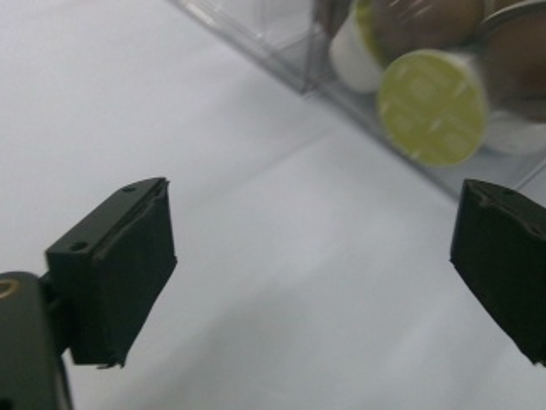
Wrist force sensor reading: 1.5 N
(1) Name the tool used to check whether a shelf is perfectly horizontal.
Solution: A spirit level
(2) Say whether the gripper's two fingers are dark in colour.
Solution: Yes, they are
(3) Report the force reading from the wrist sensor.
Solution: 1.5 N
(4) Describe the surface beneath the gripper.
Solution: A plain whitish surface
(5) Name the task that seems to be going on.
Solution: Picking or placing capsules
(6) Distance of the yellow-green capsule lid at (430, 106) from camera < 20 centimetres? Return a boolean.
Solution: True
